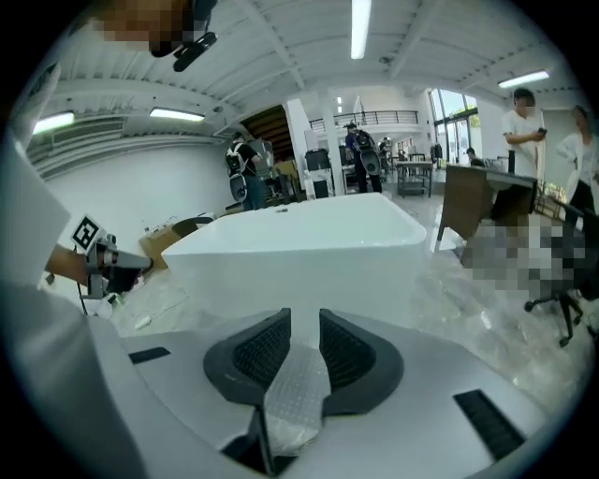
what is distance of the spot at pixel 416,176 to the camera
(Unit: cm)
260

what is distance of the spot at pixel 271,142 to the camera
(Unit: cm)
413

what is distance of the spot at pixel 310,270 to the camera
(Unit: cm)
45

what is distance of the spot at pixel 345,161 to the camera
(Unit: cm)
293

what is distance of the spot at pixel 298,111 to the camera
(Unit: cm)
342

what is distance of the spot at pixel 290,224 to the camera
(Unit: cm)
109

